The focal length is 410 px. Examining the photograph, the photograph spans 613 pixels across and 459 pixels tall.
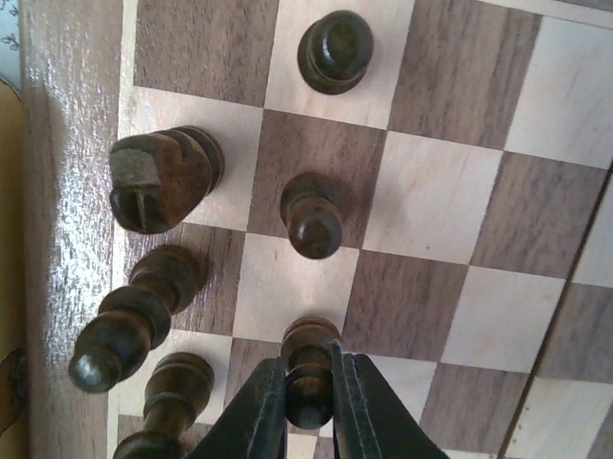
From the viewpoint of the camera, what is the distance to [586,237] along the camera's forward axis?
10.8 cm

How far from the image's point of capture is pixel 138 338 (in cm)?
7.4

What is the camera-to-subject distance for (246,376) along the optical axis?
11.7 cm

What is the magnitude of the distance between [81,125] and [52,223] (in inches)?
1.03

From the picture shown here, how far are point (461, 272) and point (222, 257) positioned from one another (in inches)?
2.50

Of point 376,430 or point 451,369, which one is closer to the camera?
point 376,430

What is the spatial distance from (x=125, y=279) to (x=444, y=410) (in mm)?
100

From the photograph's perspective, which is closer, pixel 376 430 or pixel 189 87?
pixel 376 430

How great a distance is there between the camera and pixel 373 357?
117 mm

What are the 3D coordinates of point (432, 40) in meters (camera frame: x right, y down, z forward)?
(0.029, -0.043, 0.093)

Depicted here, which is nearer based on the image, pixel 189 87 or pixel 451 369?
pixel 189 87

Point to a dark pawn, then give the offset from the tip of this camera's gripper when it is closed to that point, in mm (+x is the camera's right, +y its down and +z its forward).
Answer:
[312, 337], offset (-1, -8, 8)

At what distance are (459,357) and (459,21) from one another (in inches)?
3.47

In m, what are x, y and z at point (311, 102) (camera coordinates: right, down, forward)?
(0.001, -0.030, 0.096)

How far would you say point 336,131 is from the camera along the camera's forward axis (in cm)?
9.8

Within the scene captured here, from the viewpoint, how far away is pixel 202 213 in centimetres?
10.3

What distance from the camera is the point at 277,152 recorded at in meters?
0.10

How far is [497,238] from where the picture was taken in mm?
107
